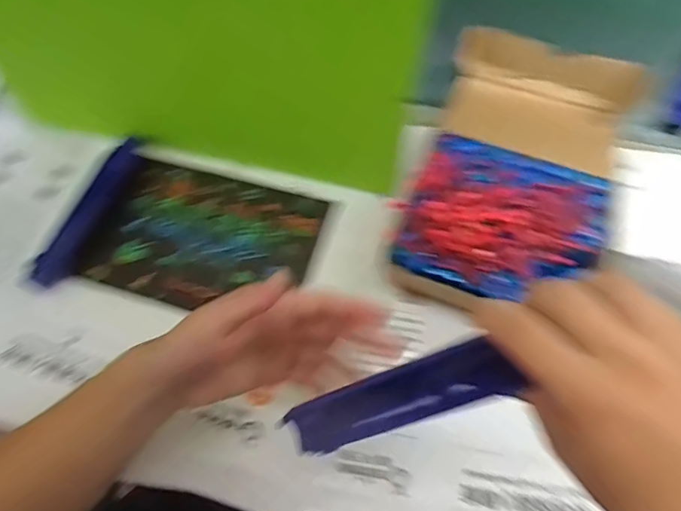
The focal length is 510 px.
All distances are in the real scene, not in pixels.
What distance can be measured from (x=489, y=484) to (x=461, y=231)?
19.0 cm

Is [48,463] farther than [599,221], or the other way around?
[599,221]

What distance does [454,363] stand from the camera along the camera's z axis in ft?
0.883

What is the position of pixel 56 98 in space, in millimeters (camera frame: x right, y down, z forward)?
(-487, -270, 869)

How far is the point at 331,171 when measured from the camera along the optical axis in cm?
59.3

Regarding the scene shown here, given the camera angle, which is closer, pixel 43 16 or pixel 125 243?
pixel 125 243

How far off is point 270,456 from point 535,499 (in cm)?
19.9

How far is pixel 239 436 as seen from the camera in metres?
0.391

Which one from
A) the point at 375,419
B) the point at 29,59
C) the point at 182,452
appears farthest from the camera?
the point at 29,59

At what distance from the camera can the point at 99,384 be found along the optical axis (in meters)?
0.324

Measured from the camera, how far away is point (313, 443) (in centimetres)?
28.1

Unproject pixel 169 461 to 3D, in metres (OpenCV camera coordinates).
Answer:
(-0.127, 0.153, 0.376)

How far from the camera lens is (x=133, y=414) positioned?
0.317 m

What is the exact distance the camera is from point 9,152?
488mm

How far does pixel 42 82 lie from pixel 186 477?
2.347 ft

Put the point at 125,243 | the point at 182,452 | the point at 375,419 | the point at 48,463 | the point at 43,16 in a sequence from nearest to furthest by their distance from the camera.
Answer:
the point at 375,419, the point at 48,463, the point at 182,452, the point at 125,243, the point at 43,16

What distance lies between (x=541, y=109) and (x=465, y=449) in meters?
0.322

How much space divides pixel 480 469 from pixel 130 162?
1.350 ft

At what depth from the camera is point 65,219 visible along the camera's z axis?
45.9 cm

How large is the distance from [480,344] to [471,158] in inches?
8.48

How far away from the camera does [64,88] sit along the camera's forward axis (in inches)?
33.65

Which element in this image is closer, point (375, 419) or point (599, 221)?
point (375, 419)

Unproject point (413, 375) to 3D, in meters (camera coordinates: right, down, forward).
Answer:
(0.039, 0.064, 0.270)
